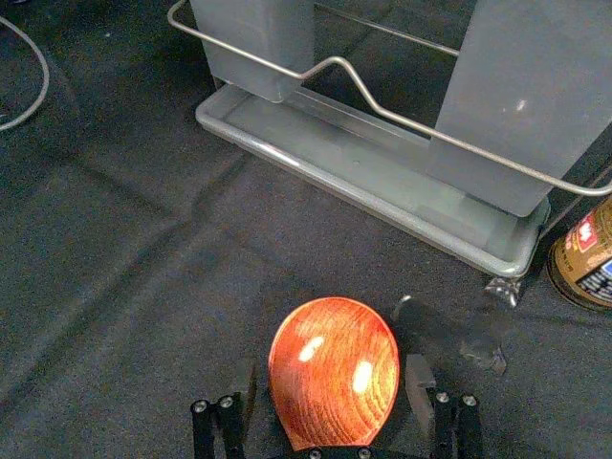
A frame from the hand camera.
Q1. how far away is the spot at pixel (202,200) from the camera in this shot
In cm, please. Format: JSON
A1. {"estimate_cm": 25.2}

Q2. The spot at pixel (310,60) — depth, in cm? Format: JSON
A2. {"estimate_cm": 23.5}

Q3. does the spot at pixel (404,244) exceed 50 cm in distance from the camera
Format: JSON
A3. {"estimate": false}

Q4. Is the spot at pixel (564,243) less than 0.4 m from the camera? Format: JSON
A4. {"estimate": true}

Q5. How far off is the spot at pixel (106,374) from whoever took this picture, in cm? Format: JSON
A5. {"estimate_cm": 20.0}

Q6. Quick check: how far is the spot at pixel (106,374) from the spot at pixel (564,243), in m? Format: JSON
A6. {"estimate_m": 0.255}

